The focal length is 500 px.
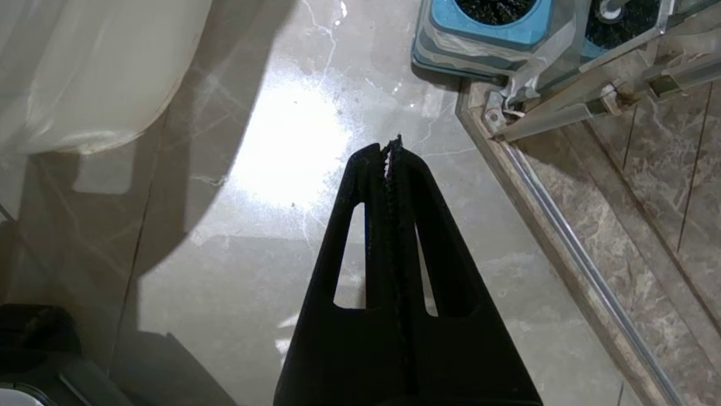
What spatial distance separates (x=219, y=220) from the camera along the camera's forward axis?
0.533 metres

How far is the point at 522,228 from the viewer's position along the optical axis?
21.38 inches

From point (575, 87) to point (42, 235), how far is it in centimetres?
54.3

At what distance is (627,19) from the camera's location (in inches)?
12.33

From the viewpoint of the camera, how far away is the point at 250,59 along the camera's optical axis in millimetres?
535

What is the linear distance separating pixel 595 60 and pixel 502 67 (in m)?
0.128

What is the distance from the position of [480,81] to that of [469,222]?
14.7 centimetres

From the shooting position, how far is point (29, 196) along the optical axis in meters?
0.530

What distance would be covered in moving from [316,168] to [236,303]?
0.551 ft

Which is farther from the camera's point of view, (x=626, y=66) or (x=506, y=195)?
(x=506, y=195)

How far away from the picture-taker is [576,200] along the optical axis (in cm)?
50.8

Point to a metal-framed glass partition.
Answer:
(612, 69)

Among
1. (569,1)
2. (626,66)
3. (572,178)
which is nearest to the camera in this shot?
(626,66)

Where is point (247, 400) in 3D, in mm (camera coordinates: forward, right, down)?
(530, -121, 209)

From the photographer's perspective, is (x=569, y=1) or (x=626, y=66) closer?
(x=626, y=66)

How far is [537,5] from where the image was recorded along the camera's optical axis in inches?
16.24

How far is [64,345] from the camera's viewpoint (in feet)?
1.662

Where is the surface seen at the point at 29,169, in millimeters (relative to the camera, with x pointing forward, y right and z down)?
(531, -366, -37)
